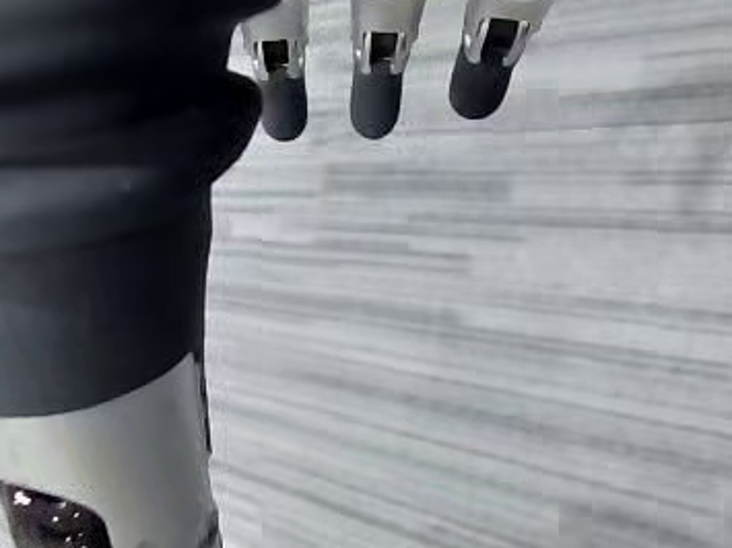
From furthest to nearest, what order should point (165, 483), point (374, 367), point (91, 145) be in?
point (374, 367), point (165, 483), point (91, 145)

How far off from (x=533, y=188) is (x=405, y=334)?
0.202m

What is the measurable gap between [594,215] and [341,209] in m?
0.289

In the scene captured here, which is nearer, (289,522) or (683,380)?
(683,380)

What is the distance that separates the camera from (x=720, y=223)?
22.35 inches

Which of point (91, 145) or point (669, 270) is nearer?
point (91, 145)

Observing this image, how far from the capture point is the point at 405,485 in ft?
2.161

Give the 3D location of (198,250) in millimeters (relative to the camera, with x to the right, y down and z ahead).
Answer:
(-19, -3, 68)

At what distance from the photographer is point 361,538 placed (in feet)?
2.202

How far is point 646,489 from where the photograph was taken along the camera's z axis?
0.555 meters

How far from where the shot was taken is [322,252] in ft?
2.510

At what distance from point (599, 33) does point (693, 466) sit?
41.4 cm

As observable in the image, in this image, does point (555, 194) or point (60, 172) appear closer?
point (60, 172)

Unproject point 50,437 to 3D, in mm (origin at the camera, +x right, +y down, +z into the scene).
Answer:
(-33, 17, 63)

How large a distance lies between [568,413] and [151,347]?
0.582m

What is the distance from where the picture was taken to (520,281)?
2.092ft

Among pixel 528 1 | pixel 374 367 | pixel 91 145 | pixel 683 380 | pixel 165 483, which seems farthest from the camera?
pixel 374 367

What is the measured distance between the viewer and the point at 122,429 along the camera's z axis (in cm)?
6.6

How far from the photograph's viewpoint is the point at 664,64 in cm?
61.2

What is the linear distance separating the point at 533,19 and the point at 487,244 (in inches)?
20.92

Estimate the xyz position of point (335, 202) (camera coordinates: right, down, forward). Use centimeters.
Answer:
(-4.0, -8.8, 76.9)

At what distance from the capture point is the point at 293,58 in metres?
0.145
